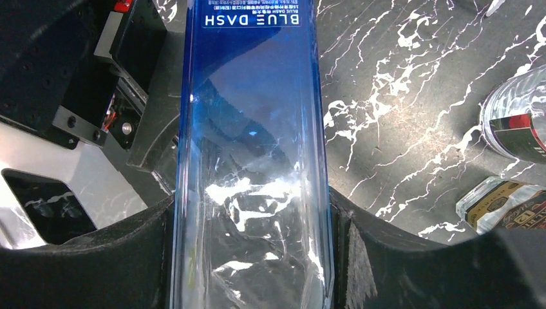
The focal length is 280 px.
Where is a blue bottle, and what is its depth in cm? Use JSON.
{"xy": [253, 260], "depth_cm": 9.7}
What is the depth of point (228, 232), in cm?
10.0
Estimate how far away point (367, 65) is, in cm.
34.5
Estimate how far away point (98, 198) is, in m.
0.52
